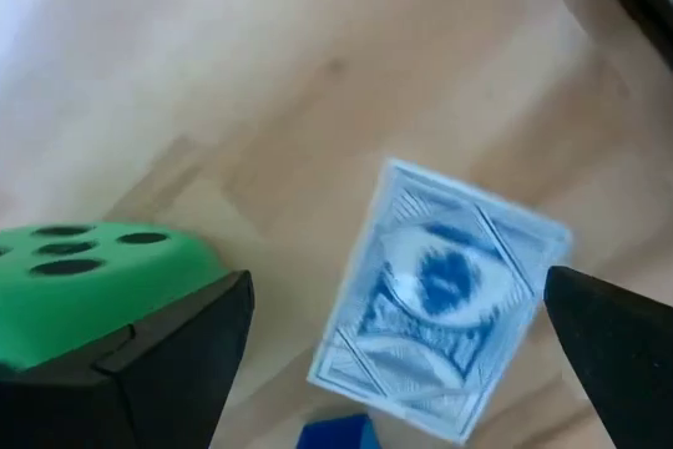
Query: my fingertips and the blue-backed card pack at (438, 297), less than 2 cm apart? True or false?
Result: False
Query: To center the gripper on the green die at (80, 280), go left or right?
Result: left
